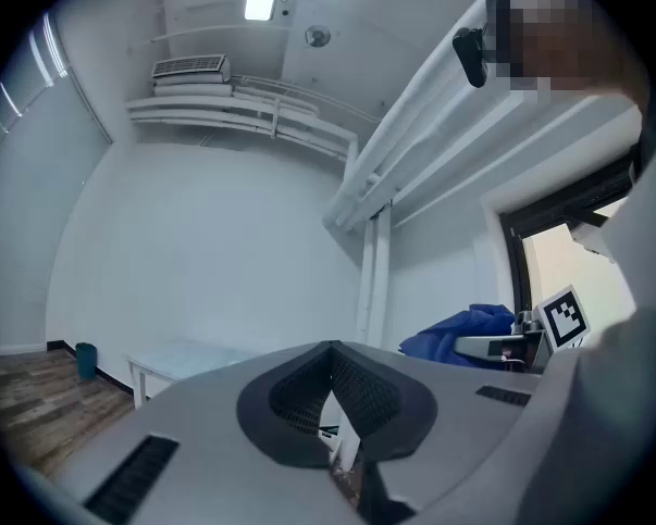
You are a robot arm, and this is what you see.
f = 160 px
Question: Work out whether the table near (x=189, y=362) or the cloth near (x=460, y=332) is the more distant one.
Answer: the table

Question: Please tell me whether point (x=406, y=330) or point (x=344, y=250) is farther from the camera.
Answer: point (x=344, y=250)

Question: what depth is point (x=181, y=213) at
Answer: 1174 mm

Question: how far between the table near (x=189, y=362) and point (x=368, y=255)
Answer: 1384 mm

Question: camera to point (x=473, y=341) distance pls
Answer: 160 mm

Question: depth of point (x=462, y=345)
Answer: 172 mm

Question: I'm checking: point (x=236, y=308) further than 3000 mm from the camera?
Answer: no

